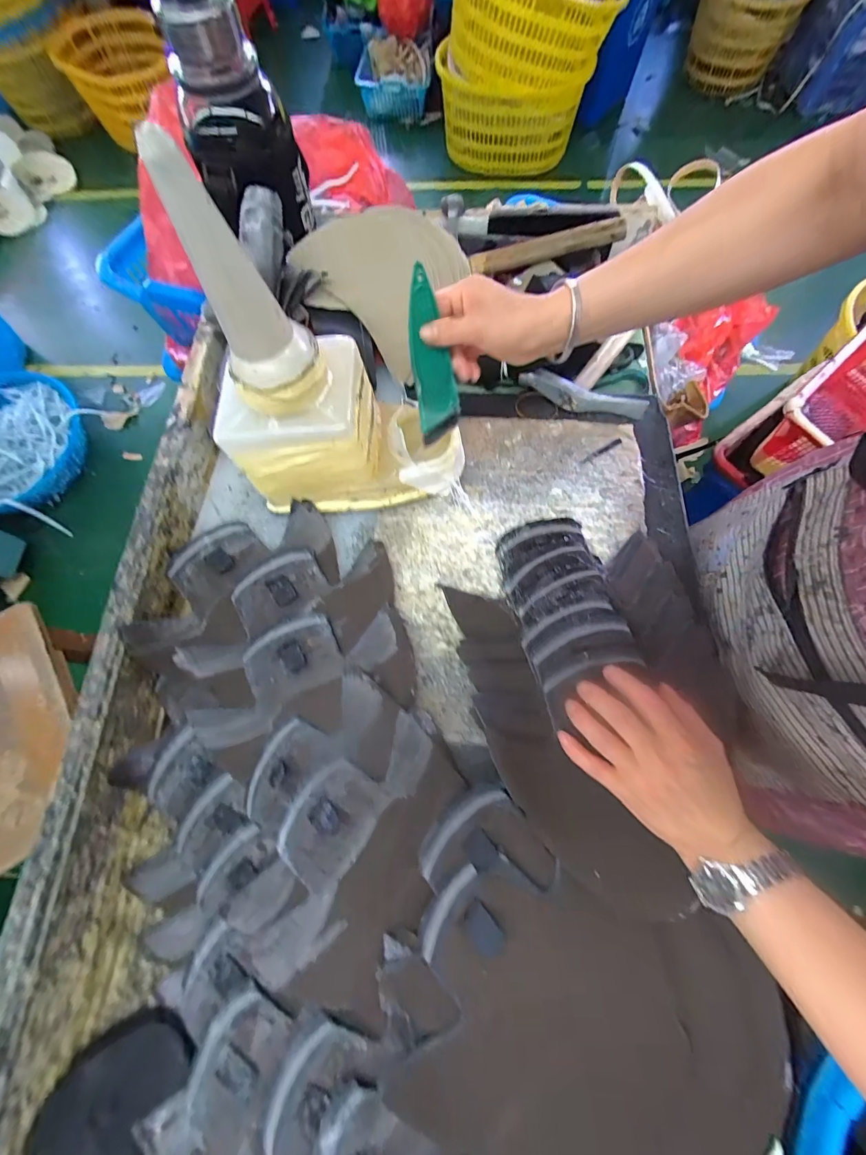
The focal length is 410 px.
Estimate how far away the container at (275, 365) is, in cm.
31.8
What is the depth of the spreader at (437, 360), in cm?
36.4
